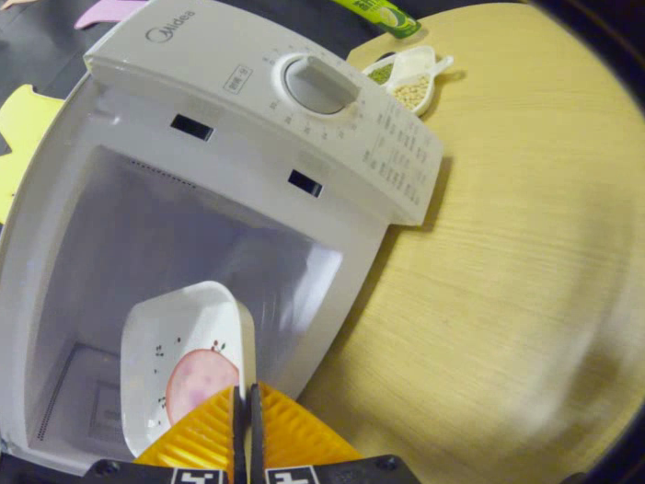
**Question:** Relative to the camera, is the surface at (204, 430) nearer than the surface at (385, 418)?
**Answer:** Yes.

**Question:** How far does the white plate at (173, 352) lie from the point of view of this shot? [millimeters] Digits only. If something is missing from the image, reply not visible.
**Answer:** 165

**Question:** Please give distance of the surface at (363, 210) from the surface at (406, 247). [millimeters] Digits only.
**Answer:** 52

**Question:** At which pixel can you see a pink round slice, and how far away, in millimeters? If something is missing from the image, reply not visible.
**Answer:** (198, 381), 145 millimetres

